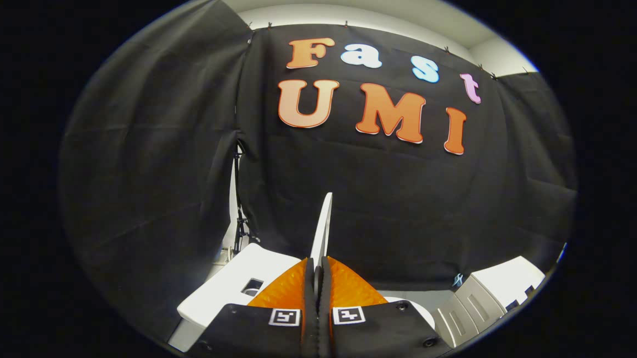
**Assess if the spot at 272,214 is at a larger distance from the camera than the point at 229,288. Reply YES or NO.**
YES

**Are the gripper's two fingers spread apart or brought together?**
The gripper's fingers are brought together.

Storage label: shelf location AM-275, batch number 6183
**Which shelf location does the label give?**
AM-275

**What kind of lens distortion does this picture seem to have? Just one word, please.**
Fisheye

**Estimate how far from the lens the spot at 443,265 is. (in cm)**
104.8 cm

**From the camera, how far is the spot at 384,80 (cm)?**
90.1 cm

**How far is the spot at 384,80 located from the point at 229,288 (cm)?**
136.5 cm

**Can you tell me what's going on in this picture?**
A gripper with orange and black fingers points toward a black cloth backdrop decorated with colourful letters, with white objects on either side.

